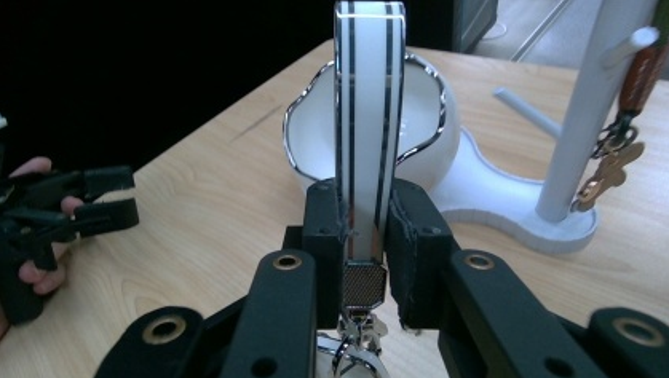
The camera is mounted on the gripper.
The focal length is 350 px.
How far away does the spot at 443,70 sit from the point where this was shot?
44.8 cm
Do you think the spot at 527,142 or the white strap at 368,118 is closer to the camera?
the white strap at 368,118
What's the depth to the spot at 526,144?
32.7 cm
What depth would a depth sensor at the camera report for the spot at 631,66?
17.2 cm
